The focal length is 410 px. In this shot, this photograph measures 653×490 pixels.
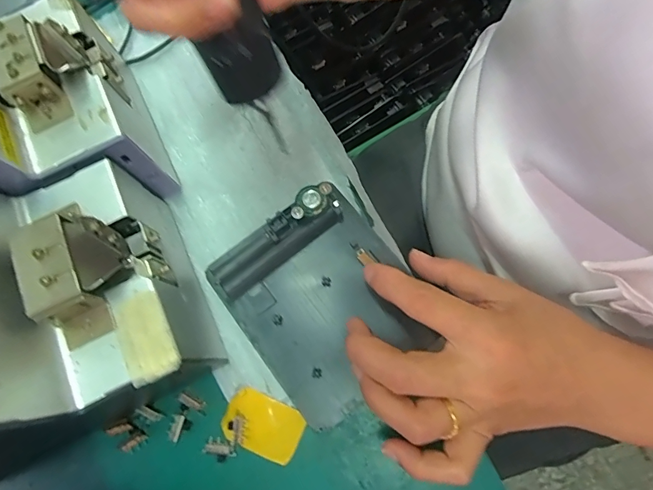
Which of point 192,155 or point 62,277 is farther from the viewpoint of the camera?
point 192,155

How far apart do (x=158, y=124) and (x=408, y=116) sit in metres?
0.363

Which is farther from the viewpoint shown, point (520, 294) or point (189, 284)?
point (189, 284)

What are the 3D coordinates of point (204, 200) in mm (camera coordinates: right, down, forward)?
(-88, -32, 295)

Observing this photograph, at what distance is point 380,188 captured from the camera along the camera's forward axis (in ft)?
1.506

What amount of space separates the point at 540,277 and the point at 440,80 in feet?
1.356

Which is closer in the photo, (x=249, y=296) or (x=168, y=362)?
(x=168, y=362)

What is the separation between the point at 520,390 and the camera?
0.210 metres

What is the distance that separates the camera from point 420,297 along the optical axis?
217 millimetres

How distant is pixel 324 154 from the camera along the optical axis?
305 mm

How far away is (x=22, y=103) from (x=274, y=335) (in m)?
0.198

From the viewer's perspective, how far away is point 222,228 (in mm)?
293

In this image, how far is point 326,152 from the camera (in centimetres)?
30.5

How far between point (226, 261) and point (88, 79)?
0.137m

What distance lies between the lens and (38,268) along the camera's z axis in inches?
7.44

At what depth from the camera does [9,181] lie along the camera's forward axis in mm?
219

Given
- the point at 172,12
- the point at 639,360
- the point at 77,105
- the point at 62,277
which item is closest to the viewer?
the point at 172,12

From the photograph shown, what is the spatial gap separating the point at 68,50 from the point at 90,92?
0.109 feet

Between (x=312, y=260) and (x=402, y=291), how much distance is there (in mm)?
81

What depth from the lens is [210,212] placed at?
295mm

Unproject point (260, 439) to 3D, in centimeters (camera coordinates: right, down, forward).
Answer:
(-4.1, 12.1, 25.5)

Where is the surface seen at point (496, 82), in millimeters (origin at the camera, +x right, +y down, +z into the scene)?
(109, -104, 262)

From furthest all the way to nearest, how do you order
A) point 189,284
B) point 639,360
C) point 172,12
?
point 189,284 → point 639,360 → point 172,12
